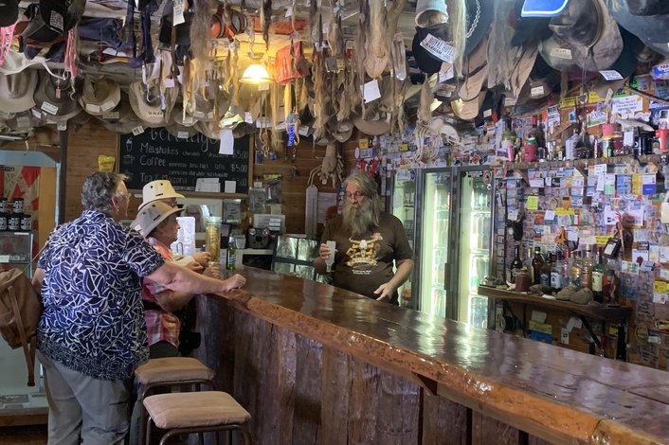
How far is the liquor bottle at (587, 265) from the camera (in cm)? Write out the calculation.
Edge pixels: (588, 247), (587, 287)
Actual size ≈ 29.3 cm
Apparent size = sqrt((588 - 587)^2 + (287 - 247)^2) = 40 px
Focal length ≈ 690 px
Depth = focal length * actual size / apparent size = 690 * 29.3 / 40 = 505.4 cm
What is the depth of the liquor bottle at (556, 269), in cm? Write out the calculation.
Edge pixels: (555, 253), (556, 288)
Actual size ≈ 27.7 cm
Apparent size = sqrt((556 - 555)^2 + (288 - 253)^2) = 35 px
Depth = focal length * actual size / apparent size = 690 * 27.7 / 35 = 546.1 cm
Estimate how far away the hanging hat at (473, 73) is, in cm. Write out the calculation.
Edge pixels: (484, 39), (470, 100)
Actual size ≈ 38.9 cm
Apparent size = sqrt((484 - 470)^2 + (100 - 39)^2) = 63 px
Depth = focal length * actual size / apparent size = 690 * 38.9 / 63 = 426.0 cm
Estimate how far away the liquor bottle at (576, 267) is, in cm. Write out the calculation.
Edge pixels: (578, 254), (575, 284)
Actual size ≈ 22.6 cm
Apparent size = sqrt((578 - 575)^2 + (284 - 254)^2) = 30 px
Depth = focal length * actual size / apparent size = 690 * 22.6 / 30 = 519.8 cm
